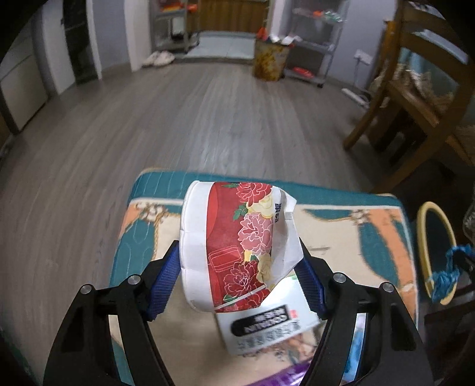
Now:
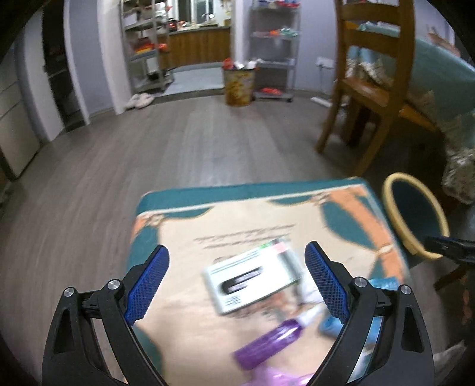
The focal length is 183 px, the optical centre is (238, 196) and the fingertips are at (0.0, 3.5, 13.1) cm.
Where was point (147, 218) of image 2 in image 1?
[143, 209]
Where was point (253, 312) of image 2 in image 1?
[264, 352]
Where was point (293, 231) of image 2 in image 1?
[326, 256]
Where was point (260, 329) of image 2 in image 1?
[268, 369]
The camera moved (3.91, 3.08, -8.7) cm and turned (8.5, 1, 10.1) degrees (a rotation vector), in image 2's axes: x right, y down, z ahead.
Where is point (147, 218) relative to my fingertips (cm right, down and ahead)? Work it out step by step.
Same point in image 1: (143, 209)
Lens distortion: large, but it mostly cancels out here
Without the rotation = (143, 209) rotated by (-8.5, -1, -10.1) degrees = (142, 254)
Shift in y = 254 - 218 = 36 px
Pixels from centre = 254 - 196 = 58 px
Depth = (focal length * move down - pixels from centre * move ahead) / shift = (183 * 3.08 - 58 * (-8.7)) / 36 = (563.64 - (-504.6)) / 36 = 1068.24 / 36 = 29.7 cm
Right of the camera ≈ -16.1 cm
Down from the camera ≈ 4.1 cm
From the fingertips = (right, down, depth) - fingertips = (-16.1, 4.1, 29.7) - (0.0, 3.5, 13.1) = (-16.1, 0.6, 16.6) cm
Would closing now pinch that exact spot? no
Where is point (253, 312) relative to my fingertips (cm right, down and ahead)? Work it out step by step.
Same point in image 1: (264, 352)
Lens distortion: too large to triangulate
Estimated depth ≈ 21.0 cm
Right of the camera ≈ 2.0 cm
Down from the camera ≈ 15.7 cm
From the fingertips = (right, down, depth) - fingertips = (2.0, 15.7, 21.0) - (0.0, 3.5, 13.1) = (2.0, 12.2, 7.9) cm
Would closing now pinch that exact spot? no
